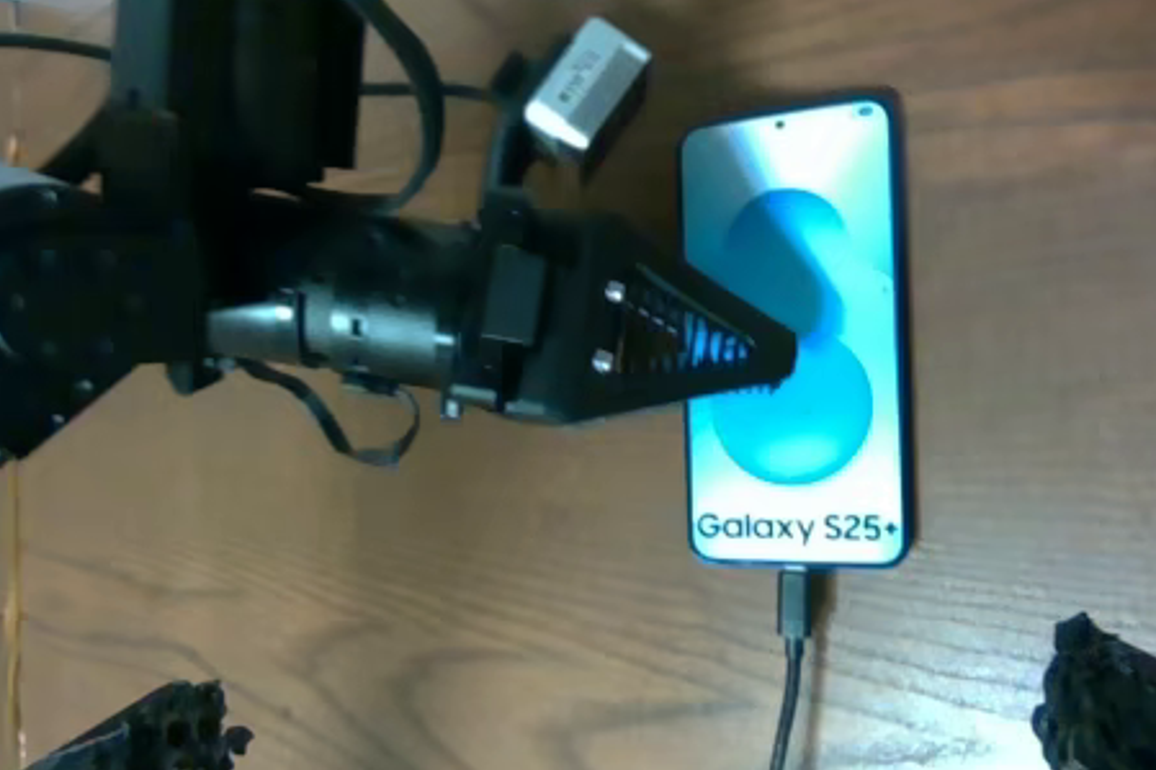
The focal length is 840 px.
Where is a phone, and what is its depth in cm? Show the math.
Position in the image: (791, 176)
Edge pixels: (791, 108), (799, 561)
Span in the image = sqrt((799 - 791)**2 + (561 - 108)**2) = 453 px
True span ~ 16.2 cm
Depth = focal length * true span / span in the image = 840 * 16.2 / 453 = 30.0 cm
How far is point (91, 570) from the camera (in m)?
0.70
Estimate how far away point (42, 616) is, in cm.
77.7
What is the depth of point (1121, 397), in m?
0.24
